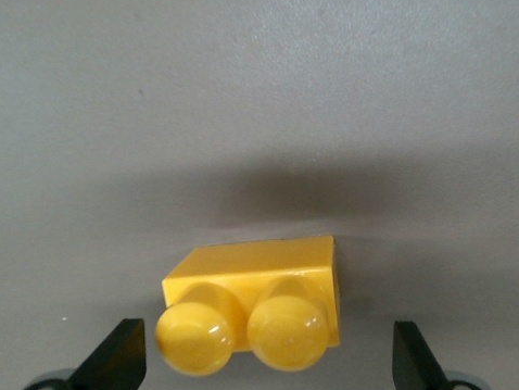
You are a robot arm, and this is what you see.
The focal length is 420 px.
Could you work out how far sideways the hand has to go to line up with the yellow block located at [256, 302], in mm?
The lateral offset of the yellow block located at [256, 302] from the gripper fingertips is 3 mm to the left.

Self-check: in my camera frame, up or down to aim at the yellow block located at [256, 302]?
In this camera frame, the fingers aim at the yellow block located at [256, 302] once they move up.

